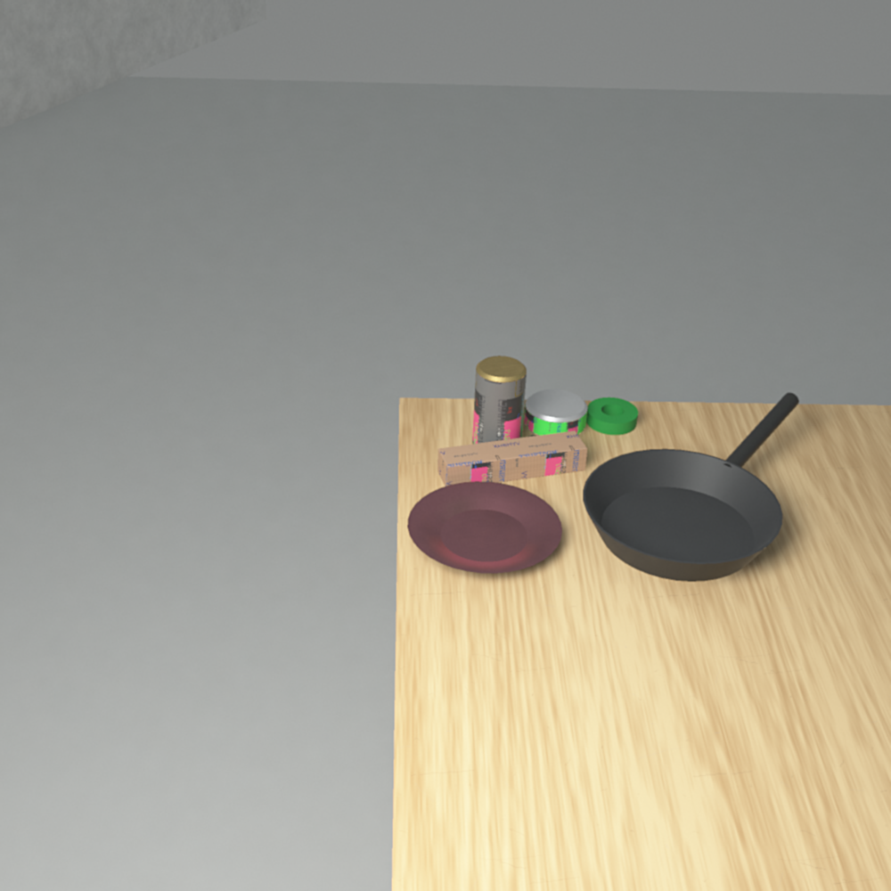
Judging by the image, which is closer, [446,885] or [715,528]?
[446,885]

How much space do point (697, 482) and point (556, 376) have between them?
198.0cm

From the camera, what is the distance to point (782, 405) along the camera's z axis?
1.709m

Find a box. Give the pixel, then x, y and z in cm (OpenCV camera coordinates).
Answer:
[512, 459], at (8.6, 1.8, 164.5)

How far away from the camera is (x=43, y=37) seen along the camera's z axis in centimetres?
525.6

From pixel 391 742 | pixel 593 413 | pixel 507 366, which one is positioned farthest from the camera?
pixel 391 742

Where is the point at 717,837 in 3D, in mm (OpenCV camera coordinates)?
(250, 360, 1184)

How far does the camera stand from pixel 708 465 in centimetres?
164.5

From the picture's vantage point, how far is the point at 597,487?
160.4cm

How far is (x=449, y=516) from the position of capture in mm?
1586

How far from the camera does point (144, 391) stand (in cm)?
347.5

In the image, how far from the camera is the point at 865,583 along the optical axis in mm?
1508

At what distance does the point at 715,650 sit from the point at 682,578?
118 millimetres

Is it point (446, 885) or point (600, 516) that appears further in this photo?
point (600, 516)

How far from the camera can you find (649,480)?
1.653 m

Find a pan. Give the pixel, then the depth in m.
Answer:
(687, 507), 1.619 m

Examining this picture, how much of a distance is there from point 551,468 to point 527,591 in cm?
24.2

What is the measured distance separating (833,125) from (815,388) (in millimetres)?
2373

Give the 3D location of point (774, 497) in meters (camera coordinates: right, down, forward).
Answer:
(0.402, 0.064, 1.571)
